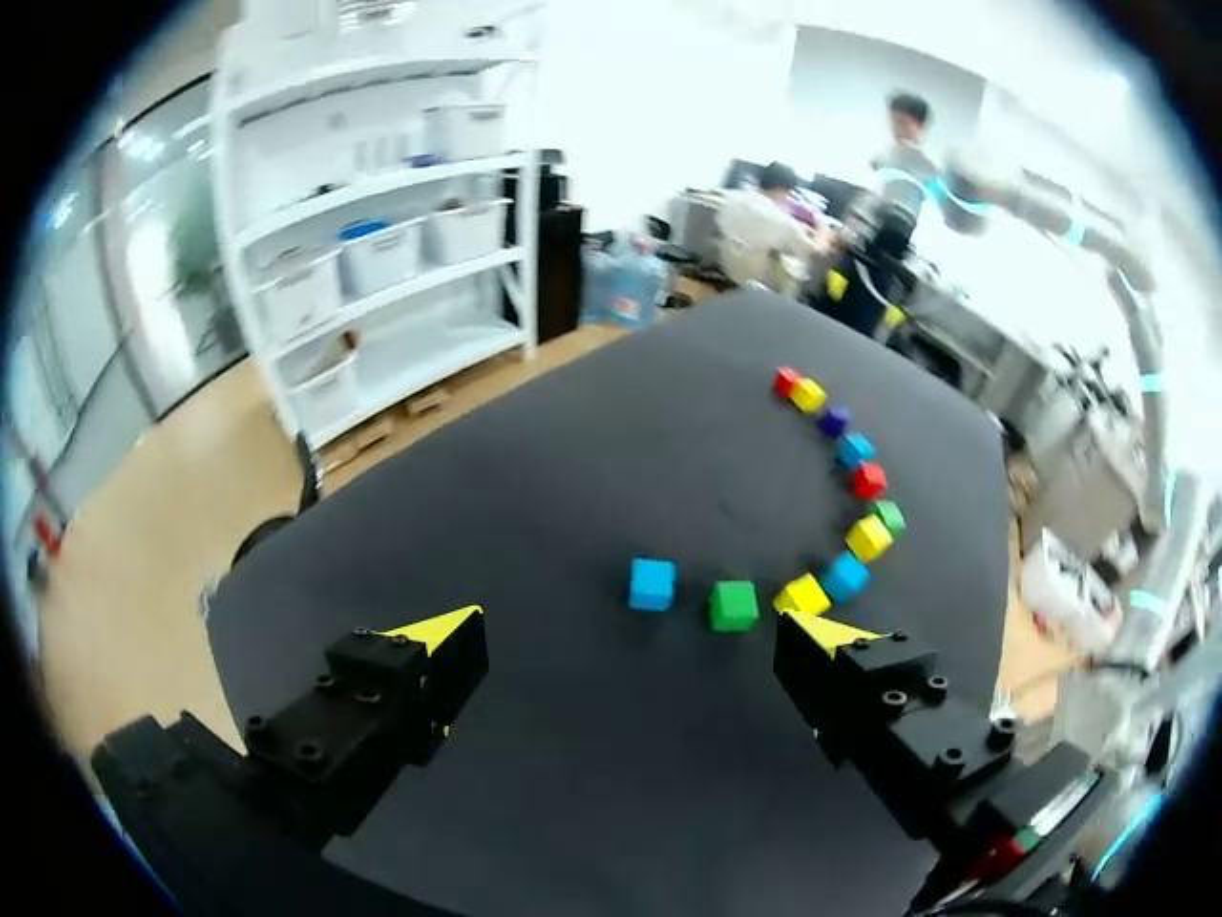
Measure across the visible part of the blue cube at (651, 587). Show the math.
Real size ≈ 4.0 cm
Edge pixels: (650, 611), (654, 561)
Size in pixels = √((654 - 650)² + (611 - 561)²) = 50 px
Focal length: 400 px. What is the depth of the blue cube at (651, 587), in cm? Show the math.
Distance = focal length · real size / size in pixels = 400 · 4.0 / 50 = 32.0 cm
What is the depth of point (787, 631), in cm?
9.9
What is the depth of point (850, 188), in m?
2.05
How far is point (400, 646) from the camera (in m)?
0.07
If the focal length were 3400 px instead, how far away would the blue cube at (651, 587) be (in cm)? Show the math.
Distance = focal length · real size / size in pixels = 3400 · 4.0 / 50 = 272.0 cm
